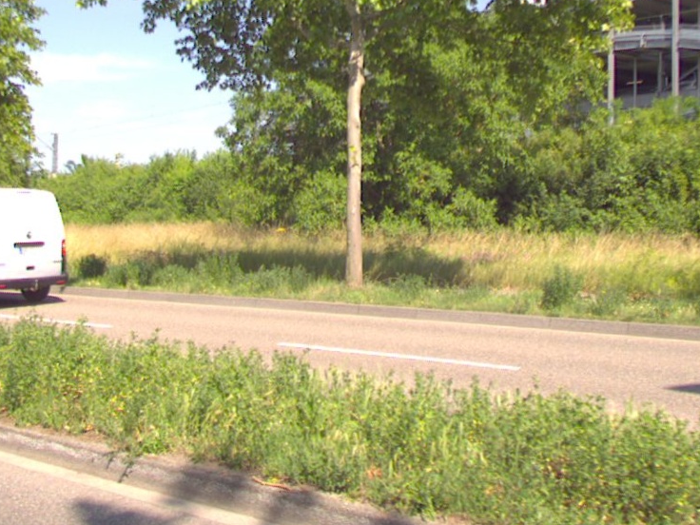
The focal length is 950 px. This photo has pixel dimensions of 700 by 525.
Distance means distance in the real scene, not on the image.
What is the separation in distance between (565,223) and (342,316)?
23.7 metres

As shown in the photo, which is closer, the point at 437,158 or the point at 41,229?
the point at 41,229

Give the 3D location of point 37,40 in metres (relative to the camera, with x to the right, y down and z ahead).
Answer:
(-8.46, -5.83, 24.86)

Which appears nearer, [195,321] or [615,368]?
[615,368]

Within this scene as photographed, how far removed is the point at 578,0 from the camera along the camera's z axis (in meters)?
16.1

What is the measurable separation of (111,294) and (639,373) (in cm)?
1070

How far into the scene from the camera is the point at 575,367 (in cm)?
930

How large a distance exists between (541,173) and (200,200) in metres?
24.9

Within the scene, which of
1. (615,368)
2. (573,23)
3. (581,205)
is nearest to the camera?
(615,368)

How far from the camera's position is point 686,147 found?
36.9 meters

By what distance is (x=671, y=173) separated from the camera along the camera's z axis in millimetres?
36750

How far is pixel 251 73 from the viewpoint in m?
20.2

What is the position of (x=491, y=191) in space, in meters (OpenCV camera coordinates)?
(6.11, -3.04, 41.75)

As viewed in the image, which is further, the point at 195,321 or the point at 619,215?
the point at 619,215

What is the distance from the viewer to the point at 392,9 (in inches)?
653

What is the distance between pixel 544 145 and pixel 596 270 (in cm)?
2713

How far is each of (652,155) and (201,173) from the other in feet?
109

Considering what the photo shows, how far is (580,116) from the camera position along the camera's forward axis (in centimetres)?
3765

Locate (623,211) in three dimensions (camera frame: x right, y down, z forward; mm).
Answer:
(9953, -1845, 35539)

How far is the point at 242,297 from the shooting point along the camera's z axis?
15.6m

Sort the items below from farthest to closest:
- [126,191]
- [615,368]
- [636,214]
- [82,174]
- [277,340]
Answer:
[82,174] > [126,191] > [636,214] > [277,340] > [615,368]

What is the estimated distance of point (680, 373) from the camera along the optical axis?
29.5 feet

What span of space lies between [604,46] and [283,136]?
2038 cm
